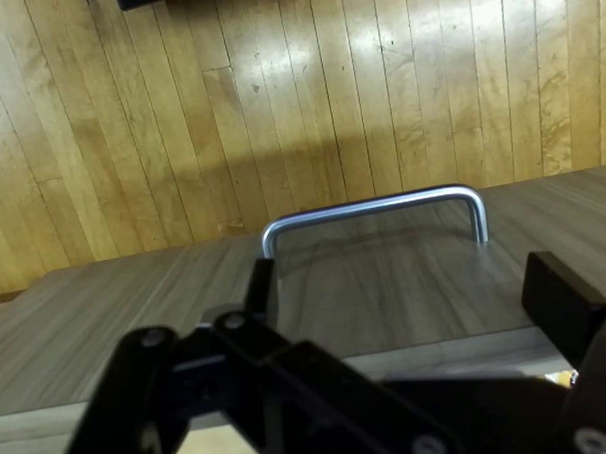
Prompt: What is the distance between the point at (x=287, y=36) and the point at (x=562, y=318), measured point to point in m?
Response: 0.85 m.

Prompt: Any idea how far the point at (x=165, y=117) is from the point at (x=142, y=246) in m?
Response: 0.29 m.

Prompt: What's the distance from my viewpoint to the point at (x=390, y=24) in m?
Response: 0.87 m.

Prompt: Less than 0.2 m from the camera: is that where the point at (x=553, y=275) is?
Response: Yes.

Prompt: Give me the depth of the point at (x=562, y=318). Give it in m.
Response: 0.13 m.

Prompt: In this picture, how far from the camera is the point at (x=142, y=246) in m?
Response: 1.03 m.

Prompt: What distance is there between the point at (x=553, y=275) and the point at (x=390, y=24) in m?
Response: 0.83 m.

